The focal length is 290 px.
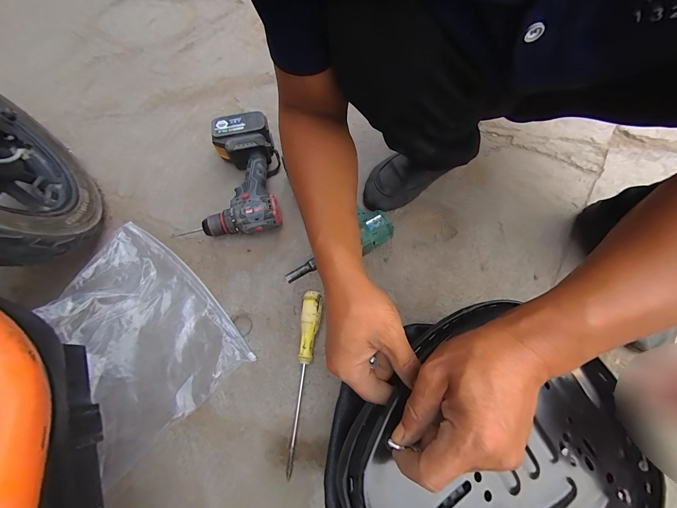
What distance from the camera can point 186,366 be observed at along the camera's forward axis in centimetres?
46.1

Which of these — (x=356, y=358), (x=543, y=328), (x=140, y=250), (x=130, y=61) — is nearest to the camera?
(x=543, y=328)

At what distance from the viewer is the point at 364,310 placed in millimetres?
259

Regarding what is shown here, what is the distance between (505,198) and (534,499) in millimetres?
492

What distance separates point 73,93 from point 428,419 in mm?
1049

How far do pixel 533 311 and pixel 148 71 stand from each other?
0.933 meters

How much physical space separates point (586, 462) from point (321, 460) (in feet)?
1.008

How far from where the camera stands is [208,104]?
0.685m

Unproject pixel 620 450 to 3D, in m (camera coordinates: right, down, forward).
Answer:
(0.292, 0.203, 0.300)

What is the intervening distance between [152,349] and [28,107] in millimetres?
560

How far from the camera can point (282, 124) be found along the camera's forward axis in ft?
1.177

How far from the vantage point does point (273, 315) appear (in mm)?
493

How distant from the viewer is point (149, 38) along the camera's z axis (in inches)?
29.45

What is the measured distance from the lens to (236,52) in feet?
2.499

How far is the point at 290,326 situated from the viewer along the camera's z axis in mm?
483

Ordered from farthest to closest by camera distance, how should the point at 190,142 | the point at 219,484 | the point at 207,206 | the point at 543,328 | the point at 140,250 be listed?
the point at 190,142 > the point at 207,206 > the point at 140,250 > the point at 219,484 > the point at 543,328

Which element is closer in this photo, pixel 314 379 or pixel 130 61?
pixel 314 379

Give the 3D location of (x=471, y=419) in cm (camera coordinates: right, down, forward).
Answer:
(8.5, 10.6, 18.6)

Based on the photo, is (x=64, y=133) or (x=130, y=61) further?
(x=130, y=61)

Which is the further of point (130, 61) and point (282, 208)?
point (130, 61)

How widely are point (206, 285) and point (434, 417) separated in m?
0.436

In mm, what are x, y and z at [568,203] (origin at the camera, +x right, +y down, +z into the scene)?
(448, -98, 564)

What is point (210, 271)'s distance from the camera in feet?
1.743
